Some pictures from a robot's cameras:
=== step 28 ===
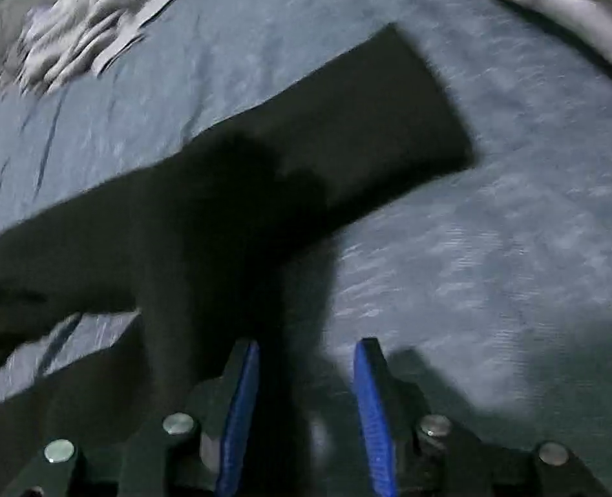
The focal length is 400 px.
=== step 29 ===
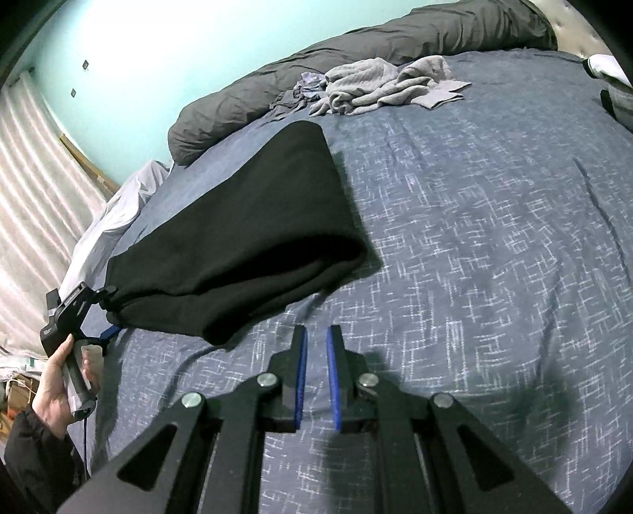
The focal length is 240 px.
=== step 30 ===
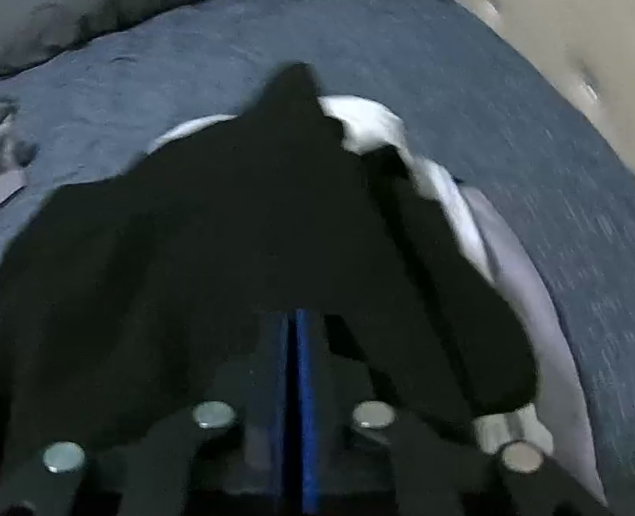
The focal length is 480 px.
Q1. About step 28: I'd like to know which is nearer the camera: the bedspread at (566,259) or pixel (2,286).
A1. Looks like the bedspread at (566,259).

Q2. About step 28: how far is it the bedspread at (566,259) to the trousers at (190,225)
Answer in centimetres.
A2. Looks like 14.9 centimeters.

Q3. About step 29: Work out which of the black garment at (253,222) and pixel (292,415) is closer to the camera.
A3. Pixel (292,415) is in front.

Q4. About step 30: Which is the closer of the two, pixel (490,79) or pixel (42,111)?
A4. Pixel (490,79) is nearer the lens.

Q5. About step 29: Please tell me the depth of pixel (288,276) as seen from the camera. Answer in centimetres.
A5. I'd estimate 18.3 centimeters.

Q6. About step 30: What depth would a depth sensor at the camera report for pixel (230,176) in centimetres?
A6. Roughly 20.0 centimeters.

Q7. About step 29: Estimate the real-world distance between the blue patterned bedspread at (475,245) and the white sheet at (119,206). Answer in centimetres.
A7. The distance is about 155.2 centimeters.

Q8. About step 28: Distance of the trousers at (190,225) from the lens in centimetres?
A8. The camera is 16.0 centimeters from the trousers at (190,225).

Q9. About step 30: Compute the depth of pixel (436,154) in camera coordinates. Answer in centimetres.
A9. It's about 43.6 centimeters away.

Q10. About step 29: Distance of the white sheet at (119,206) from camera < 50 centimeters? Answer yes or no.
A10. no

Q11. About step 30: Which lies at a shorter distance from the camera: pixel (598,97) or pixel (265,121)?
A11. It looks like pixel (265,121) is nearer.

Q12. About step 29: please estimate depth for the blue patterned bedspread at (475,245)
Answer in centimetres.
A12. Close to 14.4 centimeters.

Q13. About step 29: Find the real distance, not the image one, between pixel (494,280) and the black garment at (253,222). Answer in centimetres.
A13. Estimated: 18.9 centimeters.

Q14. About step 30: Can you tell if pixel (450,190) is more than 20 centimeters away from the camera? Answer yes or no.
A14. yes

